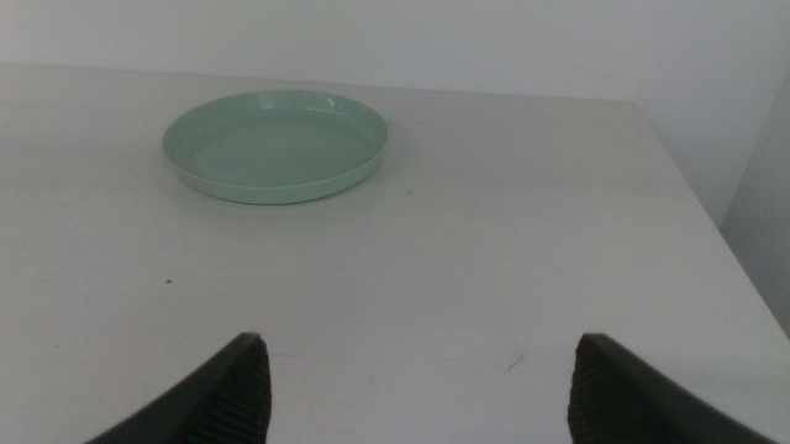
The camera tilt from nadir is 55°.
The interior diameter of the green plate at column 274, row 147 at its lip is 0.17 meters.
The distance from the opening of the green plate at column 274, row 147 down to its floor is 0.02 meters.
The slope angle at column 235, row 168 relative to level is 0°.
